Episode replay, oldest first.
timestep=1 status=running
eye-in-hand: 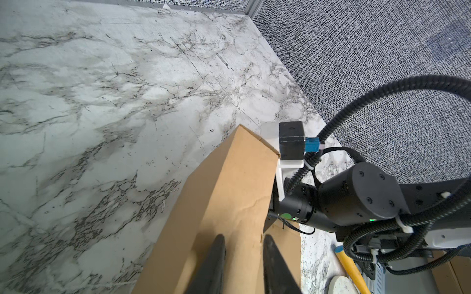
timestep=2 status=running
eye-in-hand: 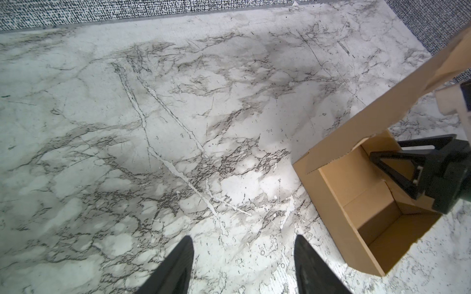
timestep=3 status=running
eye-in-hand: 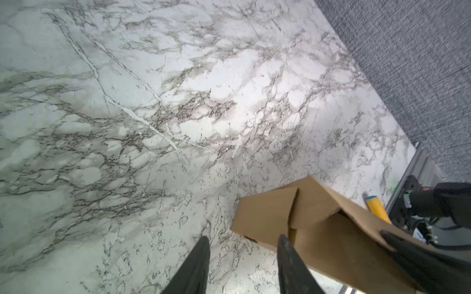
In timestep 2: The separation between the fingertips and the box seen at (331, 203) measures 7 inches.
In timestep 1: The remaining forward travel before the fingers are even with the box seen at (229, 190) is 1 inch.
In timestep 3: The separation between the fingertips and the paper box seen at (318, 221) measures 2 inches.
